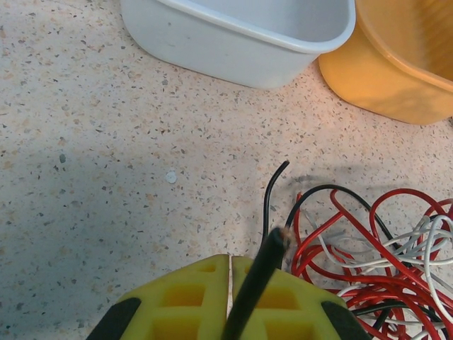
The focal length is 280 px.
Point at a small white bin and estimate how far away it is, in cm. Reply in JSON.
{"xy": [249, 42], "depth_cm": 16.1}
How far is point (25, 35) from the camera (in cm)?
17.7
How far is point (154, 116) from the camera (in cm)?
18.6
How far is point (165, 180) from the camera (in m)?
0.174
